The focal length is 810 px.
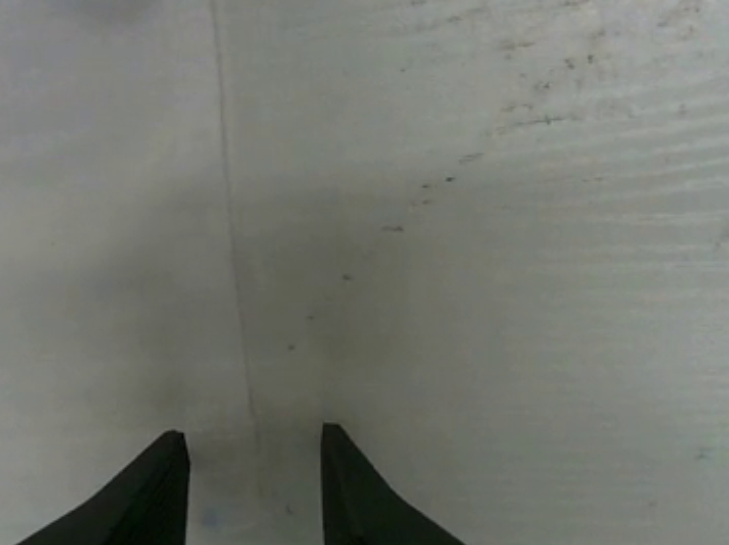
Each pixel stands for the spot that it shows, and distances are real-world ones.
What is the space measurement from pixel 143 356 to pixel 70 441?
27 millimetres

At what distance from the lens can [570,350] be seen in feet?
0.462

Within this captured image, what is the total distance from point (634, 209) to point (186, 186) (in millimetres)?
76

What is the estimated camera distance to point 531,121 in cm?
13.5

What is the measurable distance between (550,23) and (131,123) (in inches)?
2.86

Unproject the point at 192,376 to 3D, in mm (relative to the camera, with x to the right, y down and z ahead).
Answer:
(-33, 20, 152)

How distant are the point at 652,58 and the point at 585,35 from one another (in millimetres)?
11

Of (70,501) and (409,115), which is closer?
(409,115)

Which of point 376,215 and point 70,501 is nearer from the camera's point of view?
point 376,215

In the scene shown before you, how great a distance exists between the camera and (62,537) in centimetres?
9.0

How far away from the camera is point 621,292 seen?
5.43 inches

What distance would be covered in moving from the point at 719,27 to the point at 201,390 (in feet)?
0.347

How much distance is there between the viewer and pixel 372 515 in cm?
9.9

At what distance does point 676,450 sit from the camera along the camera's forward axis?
14.2cm

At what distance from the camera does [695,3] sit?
12.8 cm

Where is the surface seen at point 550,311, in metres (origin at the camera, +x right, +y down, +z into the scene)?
(0.031, 0.007, 0.140)

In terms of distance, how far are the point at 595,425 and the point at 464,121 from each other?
5.7 cm

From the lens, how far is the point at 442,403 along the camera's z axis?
0.146m

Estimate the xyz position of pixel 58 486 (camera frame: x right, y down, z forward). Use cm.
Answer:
(-6.5, 4.6, 16.2)

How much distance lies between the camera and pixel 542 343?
0.464 feet
